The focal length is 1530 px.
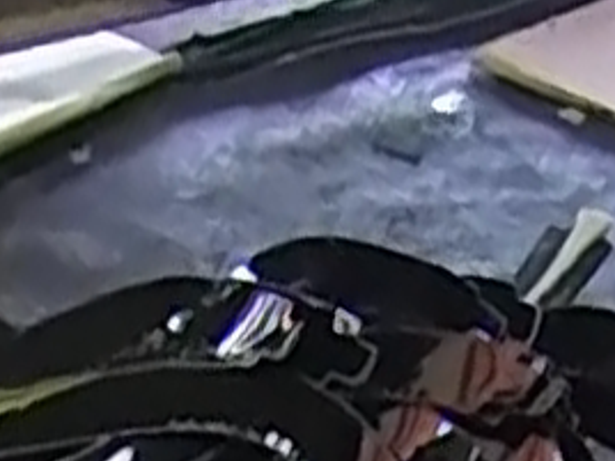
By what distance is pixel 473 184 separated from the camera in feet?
2.145

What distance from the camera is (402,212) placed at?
62.1cm

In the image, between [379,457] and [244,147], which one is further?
[244,147]

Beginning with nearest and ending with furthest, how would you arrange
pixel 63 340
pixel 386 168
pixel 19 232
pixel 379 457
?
pixel 379 457, pixel 63 340, pixel 19 232, pixel 386 168

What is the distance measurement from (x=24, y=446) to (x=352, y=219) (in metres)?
0.265

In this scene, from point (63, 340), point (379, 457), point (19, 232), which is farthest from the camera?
point (19, 232)

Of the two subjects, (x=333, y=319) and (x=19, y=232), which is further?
(x=19, y=232)

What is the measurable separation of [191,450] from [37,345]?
53 mm

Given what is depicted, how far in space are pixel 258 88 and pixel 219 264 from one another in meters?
0.172

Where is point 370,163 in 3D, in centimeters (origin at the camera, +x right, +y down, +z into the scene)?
(2.8, -2.9, 67.6)

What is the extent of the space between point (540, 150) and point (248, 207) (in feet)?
0.478

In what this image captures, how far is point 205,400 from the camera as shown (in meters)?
0.371

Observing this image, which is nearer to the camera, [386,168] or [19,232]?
[19,232]

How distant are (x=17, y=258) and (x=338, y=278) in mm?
243

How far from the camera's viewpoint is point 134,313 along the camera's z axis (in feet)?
1.285

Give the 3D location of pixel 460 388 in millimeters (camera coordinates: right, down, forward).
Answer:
(35, 36, 353)

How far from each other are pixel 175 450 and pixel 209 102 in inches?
14.41

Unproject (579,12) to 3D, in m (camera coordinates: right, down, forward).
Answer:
(0.151, -0.121, 0.838)

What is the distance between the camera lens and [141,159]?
2.224 ft

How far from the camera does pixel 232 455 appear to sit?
36.3cm

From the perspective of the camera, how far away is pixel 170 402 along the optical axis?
0.374 metres

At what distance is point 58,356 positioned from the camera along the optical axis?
391 millimetres

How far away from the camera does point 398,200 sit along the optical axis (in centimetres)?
63.5
